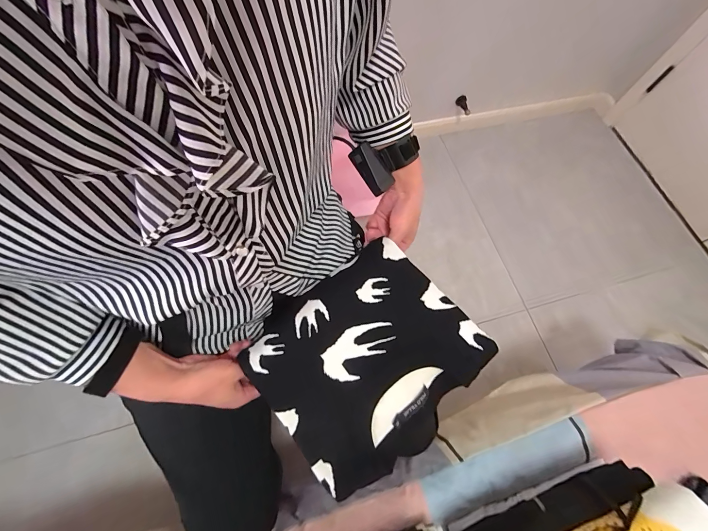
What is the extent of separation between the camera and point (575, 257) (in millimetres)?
1130

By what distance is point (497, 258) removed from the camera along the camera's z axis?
1133 mm

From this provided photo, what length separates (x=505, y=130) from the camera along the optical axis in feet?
4.58

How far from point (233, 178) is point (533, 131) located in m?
1.55

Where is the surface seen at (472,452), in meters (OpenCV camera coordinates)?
(0.200, 0.316, 0.532)

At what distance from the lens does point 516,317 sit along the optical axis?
3.512 ft

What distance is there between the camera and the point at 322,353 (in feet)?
1.31

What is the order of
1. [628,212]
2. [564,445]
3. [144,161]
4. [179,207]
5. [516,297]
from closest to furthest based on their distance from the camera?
[144,161], [179,207], [564,445], [516,297], [628,212]

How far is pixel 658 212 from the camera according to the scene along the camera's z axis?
132.3 cm

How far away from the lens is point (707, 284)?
1.22 meters

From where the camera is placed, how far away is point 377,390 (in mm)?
467

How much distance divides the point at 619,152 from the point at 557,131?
13.12 inches

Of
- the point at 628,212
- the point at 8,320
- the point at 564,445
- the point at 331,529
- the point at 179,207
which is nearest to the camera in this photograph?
the point at 179,207

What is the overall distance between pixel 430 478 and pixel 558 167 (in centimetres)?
129.3

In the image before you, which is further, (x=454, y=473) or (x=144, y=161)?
(x=454, y=473)

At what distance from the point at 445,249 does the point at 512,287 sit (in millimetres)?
264

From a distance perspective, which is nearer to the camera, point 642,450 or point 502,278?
point 642,450

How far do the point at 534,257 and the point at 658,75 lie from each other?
2.976ft

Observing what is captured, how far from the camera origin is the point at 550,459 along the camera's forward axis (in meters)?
0.51

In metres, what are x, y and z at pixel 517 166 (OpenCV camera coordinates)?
(0.670, -0.404, 1.289)

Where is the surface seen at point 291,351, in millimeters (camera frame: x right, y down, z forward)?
(-79, 109, 398)

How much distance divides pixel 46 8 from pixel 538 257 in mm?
1283
